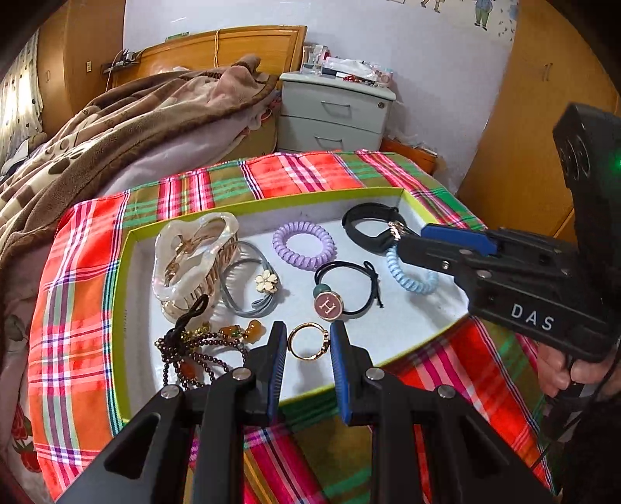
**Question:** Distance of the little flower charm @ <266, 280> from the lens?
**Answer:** Roughly 16.2 cm

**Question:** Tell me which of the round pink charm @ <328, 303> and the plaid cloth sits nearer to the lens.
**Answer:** The plaid cloth

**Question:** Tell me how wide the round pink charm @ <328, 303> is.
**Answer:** Roughly 2.1 cm

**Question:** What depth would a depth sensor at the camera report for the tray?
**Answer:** Roughly 17.2 cm

